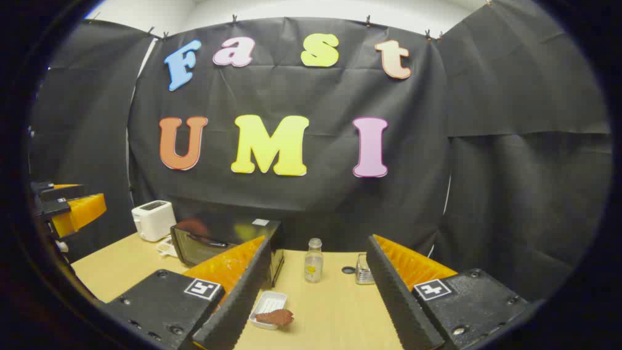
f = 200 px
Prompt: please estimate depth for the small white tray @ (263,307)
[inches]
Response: 16.6

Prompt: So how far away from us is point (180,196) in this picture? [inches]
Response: 35.1

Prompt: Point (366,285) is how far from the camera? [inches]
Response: 21.5

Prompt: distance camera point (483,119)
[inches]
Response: 22.8

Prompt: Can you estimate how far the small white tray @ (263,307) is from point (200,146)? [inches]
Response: 32.8

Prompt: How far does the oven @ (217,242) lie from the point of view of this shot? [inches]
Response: 19.0

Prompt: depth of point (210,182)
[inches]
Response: 34.8

